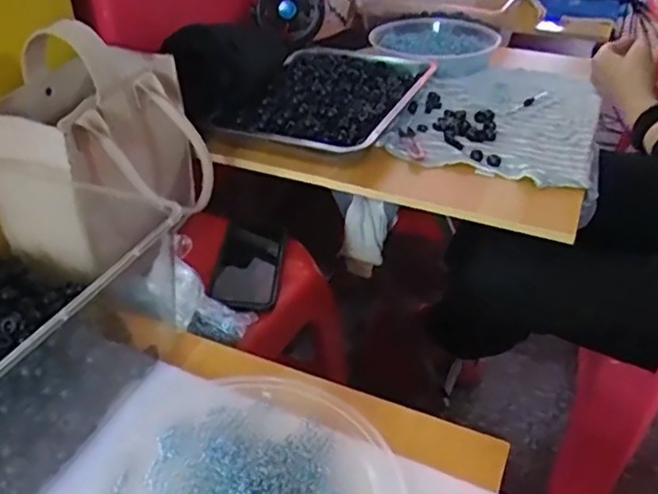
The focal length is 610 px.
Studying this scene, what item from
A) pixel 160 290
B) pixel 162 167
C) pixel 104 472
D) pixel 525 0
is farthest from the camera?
pixel 525 0

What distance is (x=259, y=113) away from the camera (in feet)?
2.74

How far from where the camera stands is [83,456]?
493 mm

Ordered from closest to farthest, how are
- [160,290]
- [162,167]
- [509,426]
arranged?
[160,290], [162,167], [509,426]

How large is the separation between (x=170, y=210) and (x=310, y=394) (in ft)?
0.67

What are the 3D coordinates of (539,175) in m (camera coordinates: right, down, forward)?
(0.256, -0.087, 0.744)

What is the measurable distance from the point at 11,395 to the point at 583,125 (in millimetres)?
749

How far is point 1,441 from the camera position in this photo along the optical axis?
0.48 meters

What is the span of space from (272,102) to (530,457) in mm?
721

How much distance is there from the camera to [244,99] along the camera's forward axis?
0.84 m

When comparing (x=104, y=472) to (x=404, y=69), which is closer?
(x=104, y=472)

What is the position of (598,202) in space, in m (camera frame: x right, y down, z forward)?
(0.329, -0.055, 0.749)

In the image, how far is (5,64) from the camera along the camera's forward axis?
2.291 feet

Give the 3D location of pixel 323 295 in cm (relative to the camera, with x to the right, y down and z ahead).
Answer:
(-0.8, 6.5, 80.9)

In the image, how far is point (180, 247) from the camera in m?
0.63

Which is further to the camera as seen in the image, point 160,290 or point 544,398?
point 544,398

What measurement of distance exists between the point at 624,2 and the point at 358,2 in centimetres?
54.0

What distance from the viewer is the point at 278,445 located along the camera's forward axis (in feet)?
1.63

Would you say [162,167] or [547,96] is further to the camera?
[547,96]

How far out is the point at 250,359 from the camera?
1.924ft

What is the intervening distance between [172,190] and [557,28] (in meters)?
0.82

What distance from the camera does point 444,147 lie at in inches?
31.96

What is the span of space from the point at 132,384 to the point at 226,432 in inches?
4.25
